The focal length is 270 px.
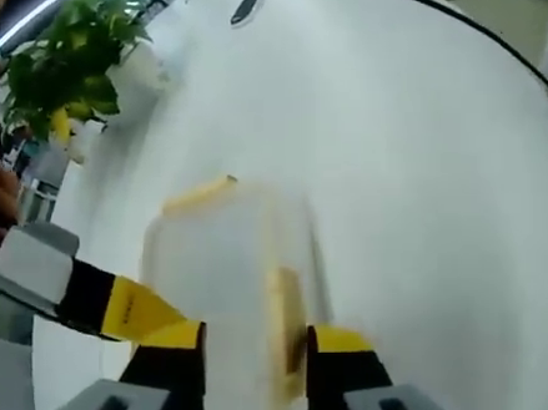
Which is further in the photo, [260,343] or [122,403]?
[260,343]

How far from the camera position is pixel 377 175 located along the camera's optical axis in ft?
0.595

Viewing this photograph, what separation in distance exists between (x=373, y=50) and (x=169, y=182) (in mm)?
288

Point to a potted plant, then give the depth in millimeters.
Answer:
(74,67), 295 millimeters

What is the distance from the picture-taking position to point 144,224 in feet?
1.031

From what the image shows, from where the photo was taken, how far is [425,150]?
16.7 cm

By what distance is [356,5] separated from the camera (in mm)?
266

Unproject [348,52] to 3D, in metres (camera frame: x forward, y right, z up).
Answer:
(0.240, 0.082, 0.161)

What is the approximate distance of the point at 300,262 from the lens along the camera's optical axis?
18.9 cm

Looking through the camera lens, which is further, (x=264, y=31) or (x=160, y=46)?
(x=160, y=46)

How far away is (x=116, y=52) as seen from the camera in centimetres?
36.1

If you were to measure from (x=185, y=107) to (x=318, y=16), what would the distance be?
246mm

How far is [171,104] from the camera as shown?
16.28 inches

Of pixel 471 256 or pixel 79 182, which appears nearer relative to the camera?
pixel 471 256

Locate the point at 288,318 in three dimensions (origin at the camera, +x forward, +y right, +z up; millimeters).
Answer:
(116, 8, -53)

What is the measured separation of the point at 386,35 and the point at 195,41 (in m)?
0.458

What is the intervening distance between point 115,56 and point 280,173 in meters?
0.404

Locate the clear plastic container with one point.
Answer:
(231, 318)

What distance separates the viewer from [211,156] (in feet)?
0.950
